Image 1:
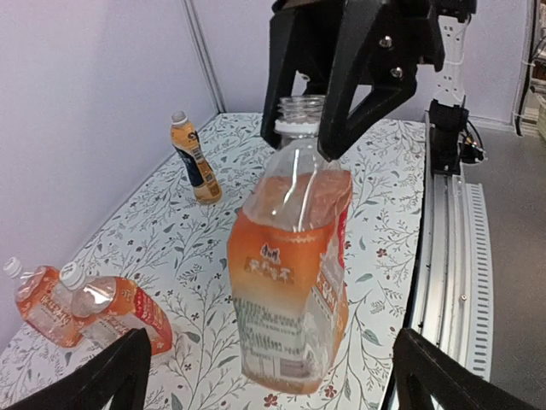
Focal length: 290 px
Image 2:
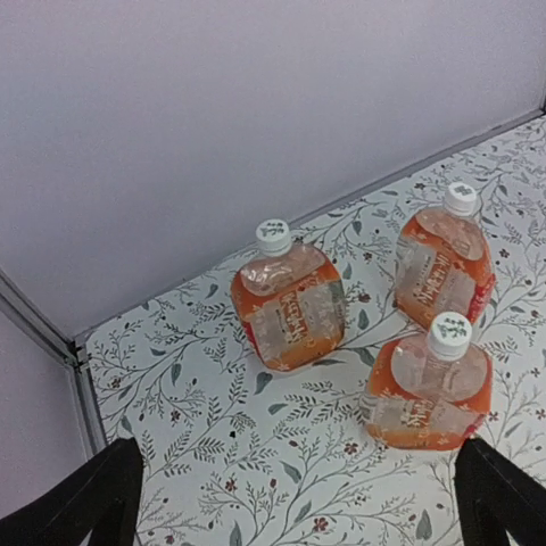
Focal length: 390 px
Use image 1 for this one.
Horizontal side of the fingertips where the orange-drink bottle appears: left
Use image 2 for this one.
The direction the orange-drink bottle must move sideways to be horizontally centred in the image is left.
